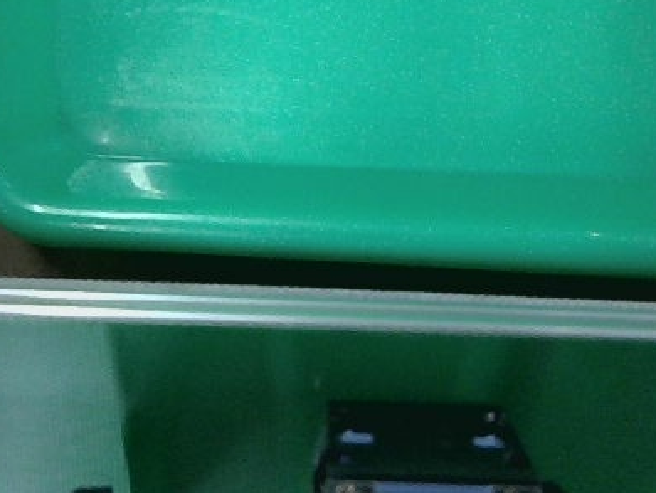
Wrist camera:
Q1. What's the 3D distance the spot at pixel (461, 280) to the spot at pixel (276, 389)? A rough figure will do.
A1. around 6 cm

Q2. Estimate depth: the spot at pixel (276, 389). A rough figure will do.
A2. around 15 cm

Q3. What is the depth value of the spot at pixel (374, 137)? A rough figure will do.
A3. around 21 cm

